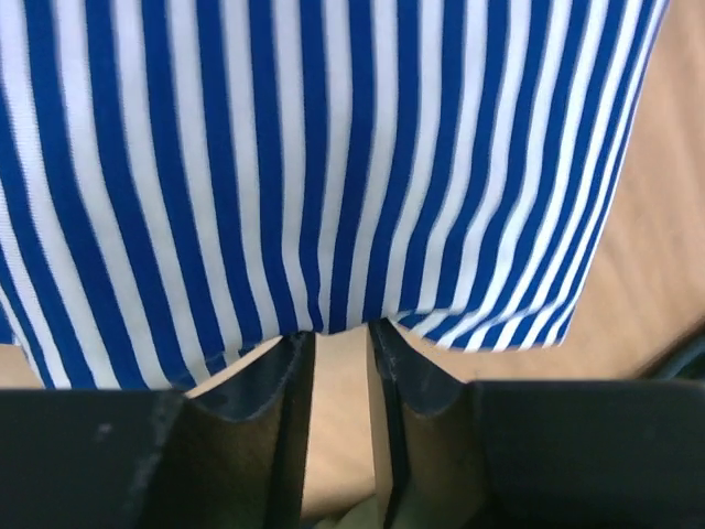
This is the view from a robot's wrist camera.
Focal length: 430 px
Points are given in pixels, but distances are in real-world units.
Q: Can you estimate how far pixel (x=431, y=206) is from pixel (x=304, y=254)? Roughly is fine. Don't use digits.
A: four centimetres
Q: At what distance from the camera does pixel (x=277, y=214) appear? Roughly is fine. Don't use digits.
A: eleven centimetres
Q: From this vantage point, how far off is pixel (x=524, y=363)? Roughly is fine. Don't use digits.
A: nineteen centimetres
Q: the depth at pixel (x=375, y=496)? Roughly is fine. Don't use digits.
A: twenty centimetres
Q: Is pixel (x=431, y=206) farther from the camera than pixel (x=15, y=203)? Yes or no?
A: yes
